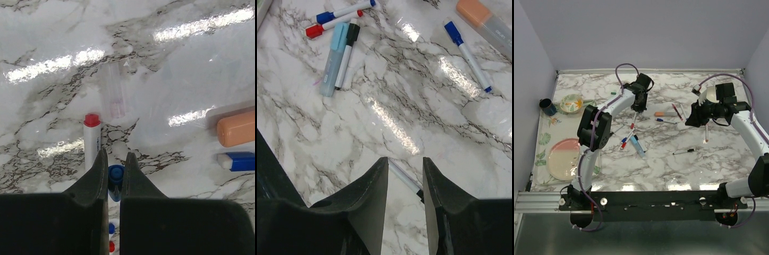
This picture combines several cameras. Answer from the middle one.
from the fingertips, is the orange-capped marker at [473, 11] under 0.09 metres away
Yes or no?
no

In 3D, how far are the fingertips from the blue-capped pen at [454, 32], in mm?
About 207 millimetres straight-line.

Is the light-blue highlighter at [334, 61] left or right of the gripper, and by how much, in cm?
I'd say 11.8 centimetres left.

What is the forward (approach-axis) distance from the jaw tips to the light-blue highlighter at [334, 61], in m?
About 0.226 metres along the axis.

